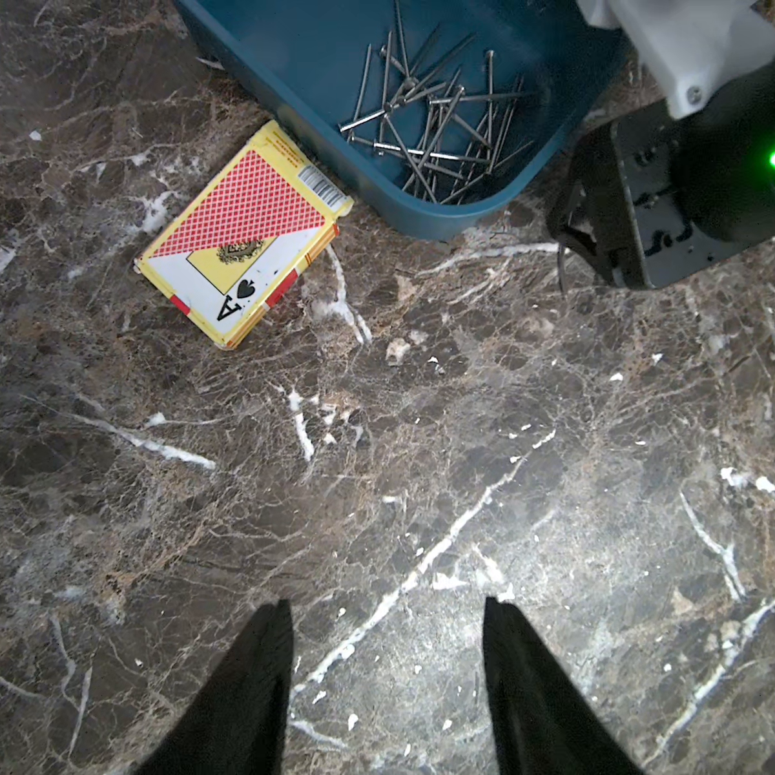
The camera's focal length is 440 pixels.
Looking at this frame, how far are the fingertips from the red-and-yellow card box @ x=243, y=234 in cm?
Roughly 21.0 centimetres.
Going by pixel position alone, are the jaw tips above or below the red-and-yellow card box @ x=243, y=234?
Below.
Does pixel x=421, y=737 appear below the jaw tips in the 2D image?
Yes.
